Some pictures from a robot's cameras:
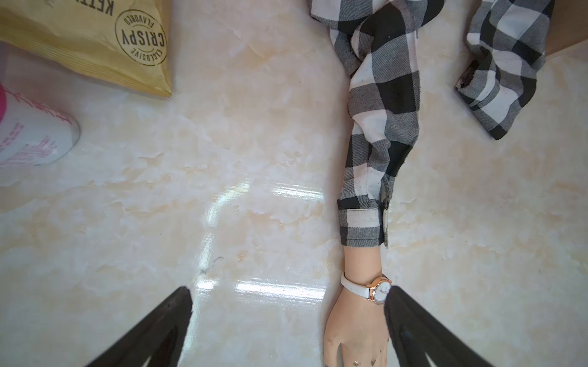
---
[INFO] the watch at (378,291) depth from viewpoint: 0.245 meters
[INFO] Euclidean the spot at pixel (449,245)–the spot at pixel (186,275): 0.372 meters
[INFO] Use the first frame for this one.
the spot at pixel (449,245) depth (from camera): 0.309 meters
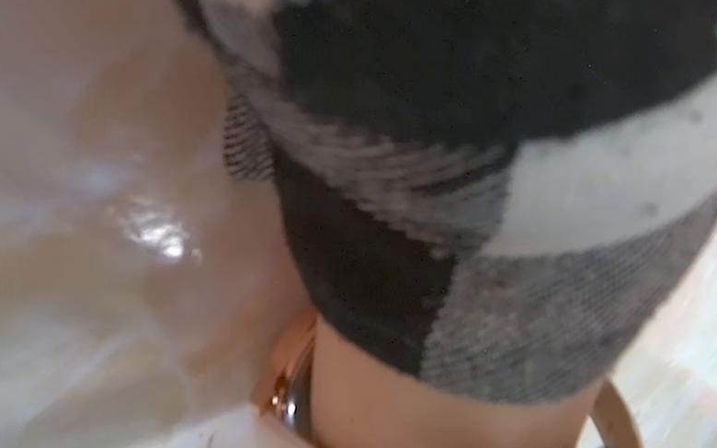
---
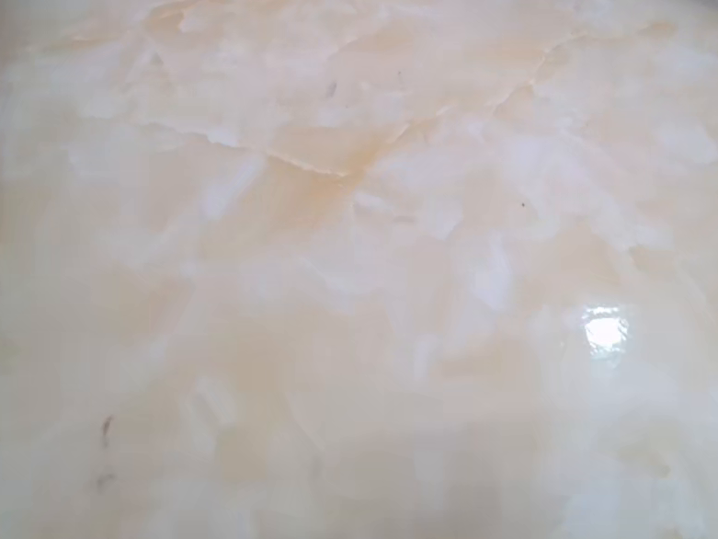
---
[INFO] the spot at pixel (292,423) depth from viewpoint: 0.151 meters
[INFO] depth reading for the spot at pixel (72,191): 0.186 meters
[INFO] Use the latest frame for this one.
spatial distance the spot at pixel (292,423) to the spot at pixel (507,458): 0.051 meters
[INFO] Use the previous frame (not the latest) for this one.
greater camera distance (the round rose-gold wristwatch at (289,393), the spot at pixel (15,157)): The round rose-gold wristwatch at (289,393)
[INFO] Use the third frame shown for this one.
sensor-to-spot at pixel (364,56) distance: 0.208 meters
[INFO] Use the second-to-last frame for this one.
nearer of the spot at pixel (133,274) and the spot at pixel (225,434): The spot at pixel (133,274)
